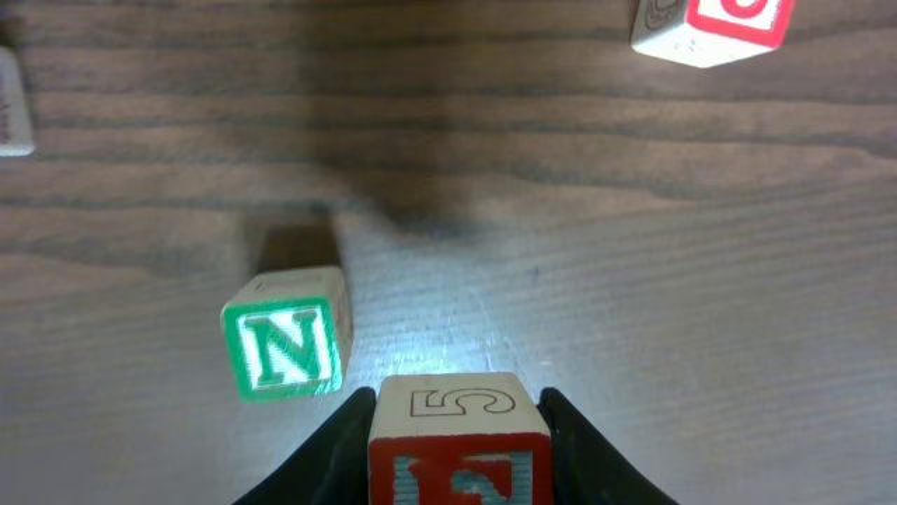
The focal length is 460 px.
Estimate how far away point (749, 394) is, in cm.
18.6
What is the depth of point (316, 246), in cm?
15.1
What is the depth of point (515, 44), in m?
0.145
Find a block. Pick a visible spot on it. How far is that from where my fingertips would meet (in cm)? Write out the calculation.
Where the fingertips would meet: at (447, 414), depth ≈ 9.5 cm
Block: at (459, 442), depth ≈ 7.1 cm
Forward = object depth - fingertip depth = 7.1 - 9.5 = -2.4 cm
Right of the fingertips ≈ 0.2 cm
Down from the fingertips ≈ -0.4 cm
Distance = √(forward² + right² + down²) = √((-2.4)² + 0.2² + (-0.4)²) = 2.4 cm
